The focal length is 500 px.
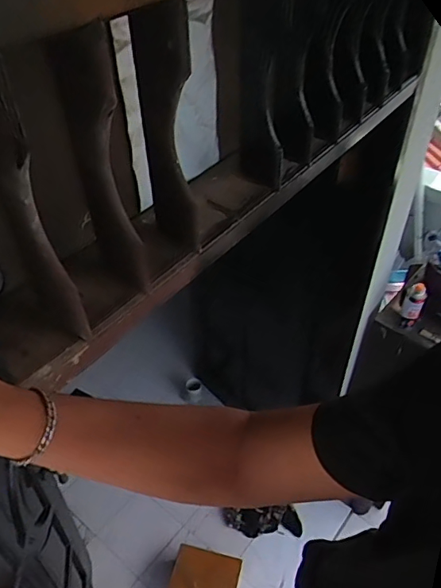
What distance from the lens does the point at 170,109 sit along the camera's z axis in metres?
0.579

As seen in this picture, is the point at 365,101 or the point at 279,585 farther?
the point at 279,585

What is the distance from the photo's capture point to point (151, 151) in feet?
2.129

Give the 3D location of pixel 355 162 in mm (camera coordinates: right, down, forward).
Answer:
(297, -289, 1097)

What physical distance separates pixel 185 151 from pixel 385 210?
34.71 inches

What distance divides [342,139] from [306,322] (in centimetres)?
111.9

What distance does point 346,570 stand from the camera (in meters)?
0.370

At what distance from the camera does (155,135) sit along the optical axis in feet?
2.032

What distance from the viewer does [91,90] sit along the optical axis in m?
0.467

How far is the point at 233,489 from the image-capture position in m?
0.389

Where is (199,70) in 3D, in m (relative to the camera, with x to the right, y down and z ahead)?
(-0.031, -0.320, 0.716)

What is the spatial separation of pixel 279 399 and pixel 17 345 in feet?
5.074

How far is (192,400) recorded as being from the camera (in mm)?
2653

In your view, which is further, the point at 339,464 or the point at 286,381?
the point at 286,381

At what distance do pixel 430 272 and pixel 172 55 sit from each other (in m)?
1.228

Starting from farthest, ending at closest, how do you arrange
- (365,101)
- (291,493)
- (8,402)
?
1. (365,101)
2. (291,493)
3. (8,402)

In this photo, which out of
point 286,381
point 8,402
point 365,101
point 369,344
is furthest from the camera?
point 286,381

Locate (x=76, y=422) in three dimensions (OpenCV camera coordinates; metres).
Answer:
(-0.097, 0.087, 0.338)

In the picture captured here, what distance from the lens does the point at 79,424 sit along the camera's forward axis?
33.8 centimetres

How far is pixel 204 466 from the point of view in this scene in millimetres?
381

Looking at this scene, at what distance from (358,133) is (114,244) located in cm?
52.7

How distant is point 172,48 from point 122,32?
121 mm

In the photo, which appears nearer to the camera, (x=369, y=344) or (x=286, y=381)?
(x=369, y=344)
